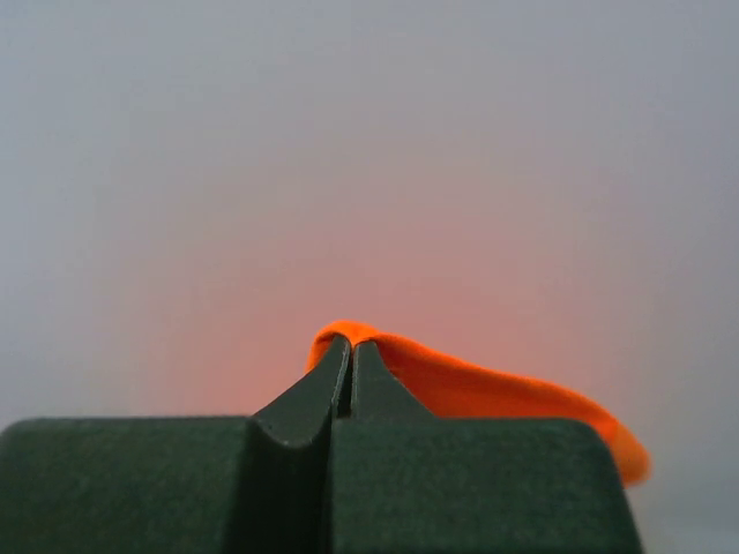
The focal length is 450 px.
The estimated depth of the spot at pixel (179, 163) from the camera is 41.4 centimetres.
The camera is separated from the spot at pixel (152, 58) by 37.9 centimetres.
The spot at pixel (360, 142) and the spot at pixel (179, 163) sit about 17.4 centimetres from each other.
Seen from the camera, the spot at pixel (150, 448) lies at a depth of 3.3 centimetres.
The scene depth at the spot at pixel (663, 449) is 43.2 centimetres.
Measured from the camera, the spot at pixel (360, 142) is 36.6 centimetres away.
The camera's distance to the spot at pixel (273, 496) comes out to 4.6 centimetres.
